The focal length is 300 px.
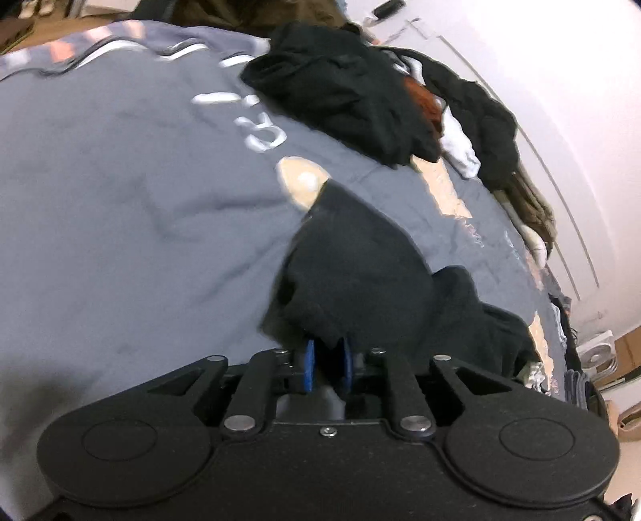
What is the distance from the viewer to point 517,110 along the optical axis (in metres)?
1.124

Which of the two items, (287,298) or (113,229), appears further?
(287,298)

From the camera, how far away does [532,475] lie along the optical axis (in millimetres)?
37

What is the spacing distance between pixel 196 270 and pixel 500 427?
0.472 ft

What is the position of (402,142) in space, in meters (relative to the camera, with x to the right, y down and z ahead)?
(0.099, -0.162, 0.370)

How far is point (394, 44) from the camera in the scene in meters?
1.238

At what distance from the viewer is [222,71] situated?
0.754 ft

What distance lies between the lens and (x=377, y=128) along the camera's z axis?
32.8 centimetres

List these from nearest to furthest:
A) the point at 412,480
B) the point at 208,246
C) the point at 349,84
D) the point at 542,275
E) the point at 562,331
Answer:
the point at 412,480 → the point at 208,246 → the point at 349,84 → the point at 562,331 → the point at 542,275

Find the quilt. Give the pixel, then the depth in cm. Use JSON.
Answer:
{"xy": [120, 200], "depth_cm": 12.7}

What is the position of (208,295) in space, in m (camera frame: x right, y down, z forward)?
(-0.060, 0.016, 0.140)

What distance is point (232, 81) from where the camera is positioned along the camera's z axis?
23.3cm

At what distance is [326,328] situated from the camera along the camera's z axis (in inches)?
5.66

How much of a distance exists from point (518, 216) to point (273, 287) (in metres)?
1.254

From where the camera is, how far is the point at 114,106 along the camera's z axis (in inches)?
5.54

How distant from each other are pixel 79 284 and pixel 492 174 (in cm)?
118.8

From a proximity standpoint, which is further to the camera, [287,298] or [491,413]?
[287,298]

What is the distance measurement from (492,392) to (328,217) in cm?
16.4
